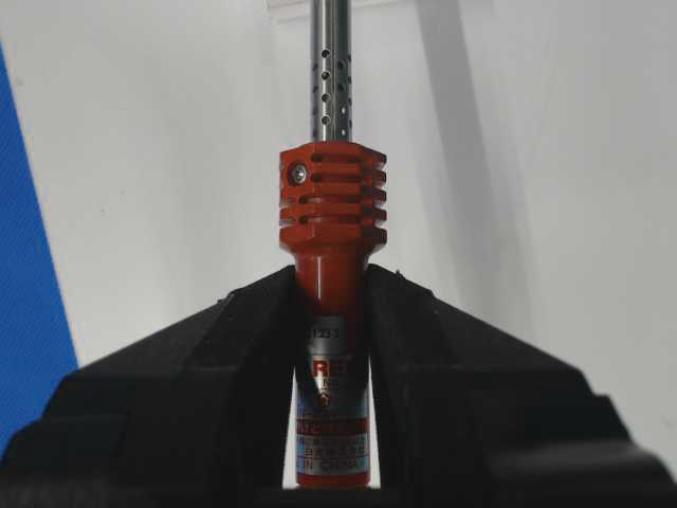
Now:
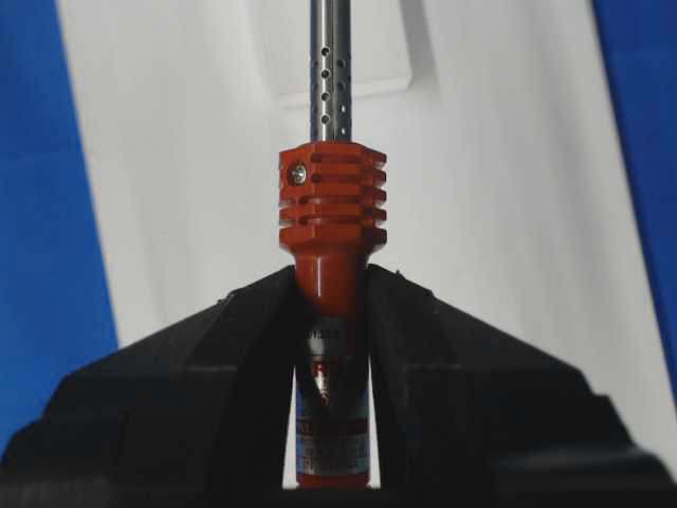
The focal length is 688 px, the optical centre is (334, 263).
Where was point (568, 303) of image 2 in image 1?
[638, 283]
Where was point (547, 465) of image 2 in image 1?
on the gripper
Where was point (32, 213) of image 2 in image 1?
out of view
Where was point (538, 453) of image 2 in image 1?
on the gripper
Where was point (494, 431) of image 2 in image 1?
on the gripper
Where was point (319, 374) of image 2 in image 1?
moved
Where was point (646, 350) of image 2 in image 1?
out of view
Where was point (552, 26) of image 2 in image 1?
out of view
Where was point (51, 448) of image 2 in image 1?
on the gripper
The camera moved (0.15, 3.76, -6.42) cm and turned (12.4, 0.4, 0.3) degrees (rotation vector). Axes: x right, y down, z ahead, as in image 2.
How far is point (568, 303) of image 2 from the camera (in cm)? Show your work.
Same point in image 1: (638, 283)
Lens distortion: small
Without the rotation = (638, 283) rotated by (-12.4, -0.4, -0.3) degrees = (642, 433)
Disparity in y = 433 - 303 = 130 px
Pixels from centre = 433 - 263 = 170 px
Depth = (focal length * move down - pixels from centre * move ahead) / disparity = (688 * 3.76 - 170 * (-6.42)) / 130 = (2586.88 - (-1091.4)) / 130 = 3678.28 / 130 = 28.3 cm
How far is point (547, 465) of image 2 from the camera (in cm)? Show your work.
Same point in image 1: it moves with the camera, so can't triangulate
Estimated depth ~ 6.7 cm
